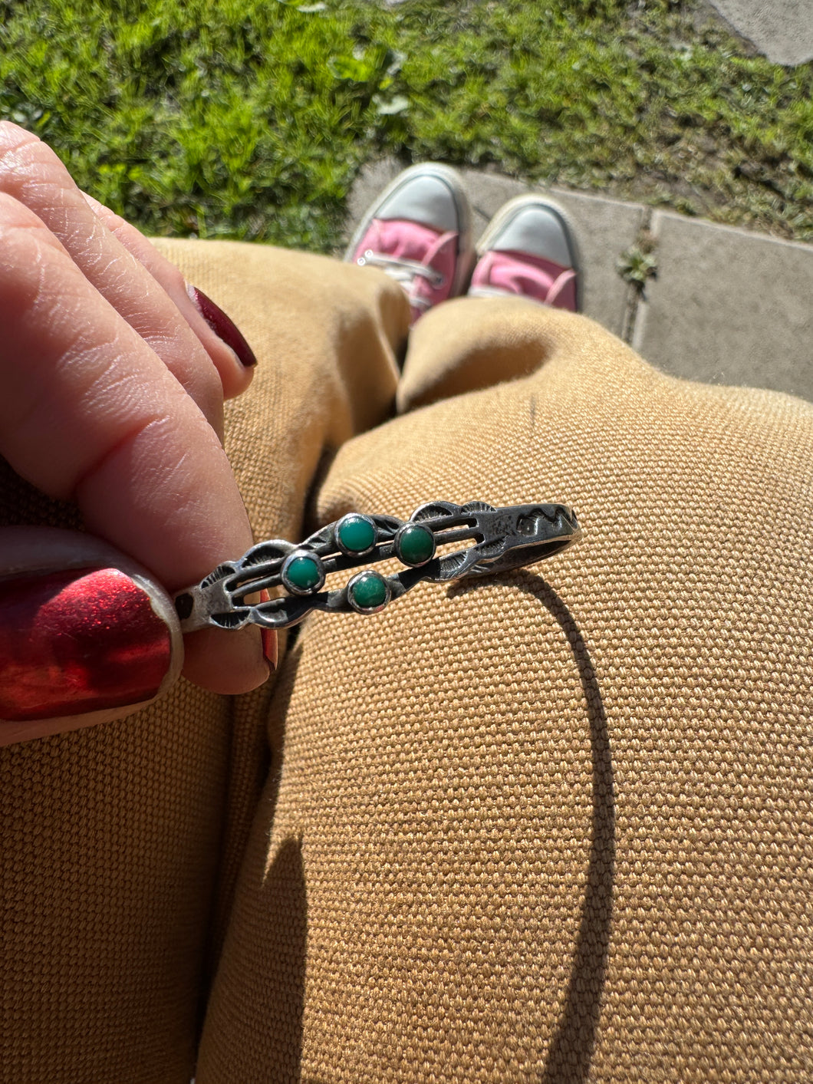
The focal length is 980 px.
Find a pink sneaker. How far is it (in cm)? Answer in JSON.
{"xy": [419, 235], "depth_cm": 85.6}
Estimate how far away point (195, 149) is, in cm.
86.0
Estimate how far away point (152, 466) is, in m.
0.381
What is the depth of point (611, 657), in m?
0.425
